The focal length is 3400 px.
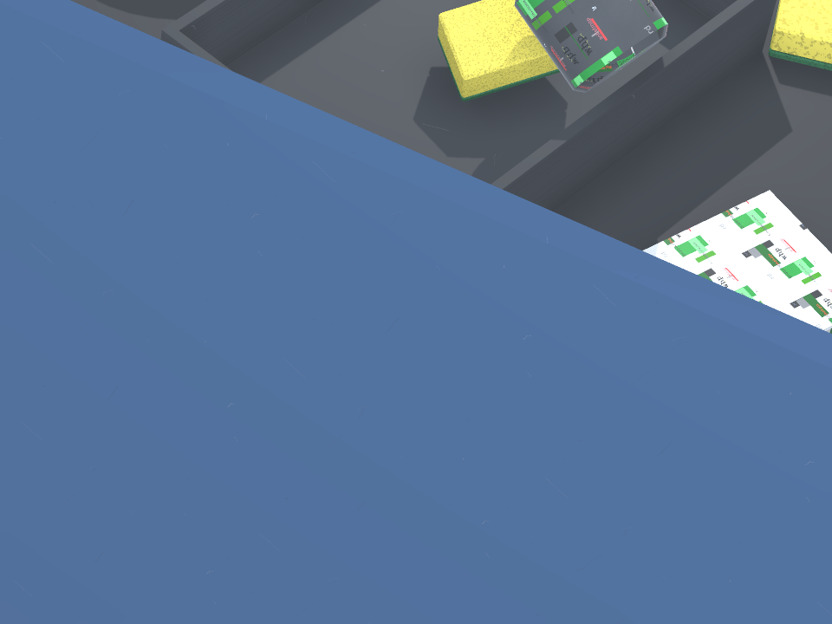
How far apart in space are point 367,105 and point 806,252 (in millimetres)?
332

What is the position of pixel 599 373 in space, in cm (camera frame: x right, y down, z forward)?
(8.9, 3.0, 165.0)

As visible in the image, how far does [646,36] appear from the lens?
2363 mm

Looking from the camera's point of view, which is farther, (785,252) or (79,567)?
(785,252)

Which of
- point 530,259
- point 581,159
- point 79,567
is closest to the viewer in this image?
point 530,259

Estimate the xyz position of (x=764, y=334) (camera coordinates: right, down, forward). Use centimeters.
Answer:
(16.3, 1.0, 158.4)

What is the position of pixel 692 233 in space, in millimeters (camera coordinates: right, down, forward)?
(194, -55, 2388)

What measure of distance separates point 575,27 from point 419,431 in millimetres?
680

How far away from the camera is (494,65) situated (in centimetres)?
242.7

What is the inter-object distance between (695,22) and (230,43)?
0.36 meters

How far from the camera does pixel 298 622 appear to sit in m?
1.91

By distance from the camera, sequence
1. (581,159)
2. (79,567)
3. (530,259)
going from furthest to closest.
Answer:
(581,159), (79,567), (530,259)

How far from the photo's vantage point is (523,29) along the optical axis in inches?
95.98

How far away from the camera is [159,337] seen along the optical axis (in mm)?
1788

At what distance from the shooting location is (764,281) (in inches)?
93.19

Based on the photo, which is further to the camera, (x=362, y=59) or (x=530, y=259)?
(x=362, y=59)

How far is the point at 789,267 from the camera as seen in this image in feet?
7.80

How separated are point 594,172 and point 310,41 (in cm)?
23.4

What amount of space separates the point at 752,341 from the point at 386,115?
0.89 m

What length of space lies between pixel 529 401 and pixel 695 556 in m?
0.12

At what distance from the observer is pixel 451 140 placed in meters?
2.43

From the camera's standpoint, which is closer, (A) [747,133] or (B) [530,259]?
(B) [530,259]

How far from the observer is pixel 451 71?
246.3 cm
